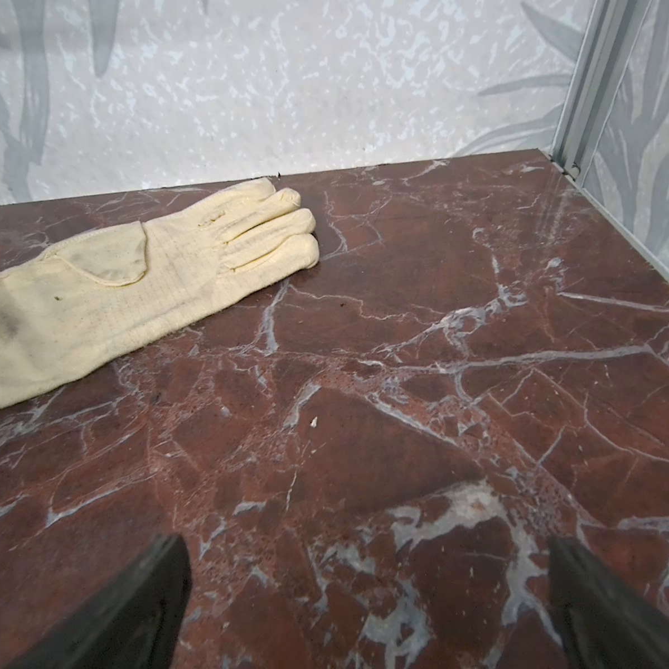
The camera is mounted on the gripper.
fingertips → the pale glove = 11 inches
